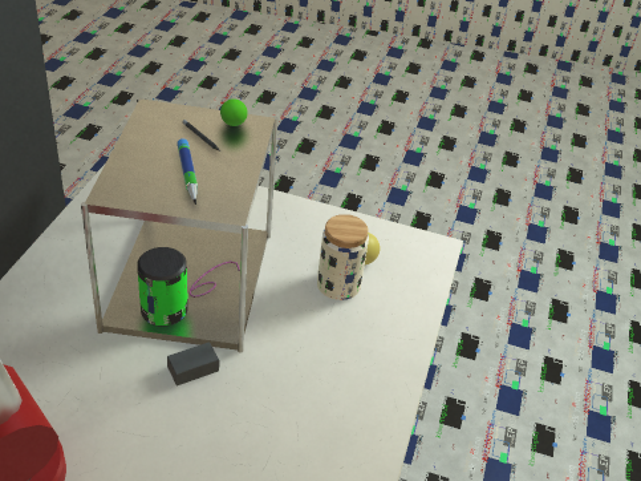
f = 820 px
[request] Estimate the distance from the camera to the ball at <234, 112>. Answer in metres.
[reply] ~1.3 m.
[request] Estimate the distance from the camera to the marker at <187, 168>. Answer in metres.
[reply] ~1.2 m.
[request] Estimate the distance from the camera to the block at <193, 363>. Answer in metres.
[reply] ~1.3 m.
